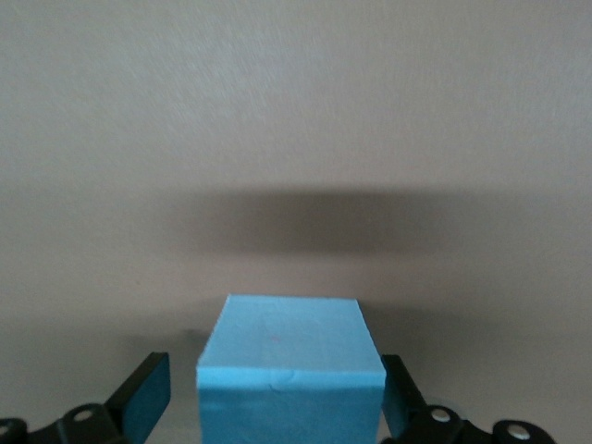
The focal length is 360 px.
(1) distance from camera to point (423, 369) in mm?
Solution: Approx. 179 millimeters
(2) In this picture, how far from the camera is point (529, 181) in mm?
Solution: Approx. 156 millimeters
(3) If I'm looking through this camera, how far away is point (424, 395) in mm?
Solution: Approx. 184 millimeters
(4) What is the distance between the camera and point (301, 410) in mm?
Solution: Approx. 116 millimeters
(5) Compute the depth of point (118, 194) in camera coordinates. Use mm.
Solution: Approx. 153 millimeters
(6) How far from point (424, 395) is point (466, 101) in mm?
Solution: Approx. 144 millimeters
